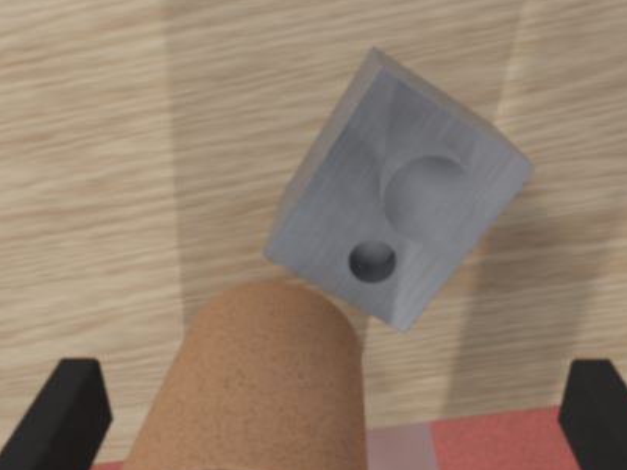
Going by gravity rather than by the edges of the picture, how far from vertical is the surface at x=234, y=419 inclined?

0°

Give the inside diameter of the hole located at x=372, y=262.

20 mm

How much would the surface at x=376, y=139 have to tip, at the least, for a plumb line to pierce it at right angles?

0°

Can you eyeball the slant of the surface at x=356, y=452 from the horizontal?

89°

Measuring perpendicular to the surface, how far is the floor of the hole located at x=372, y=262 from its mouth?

17 mm

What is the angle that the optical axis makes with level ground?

66°

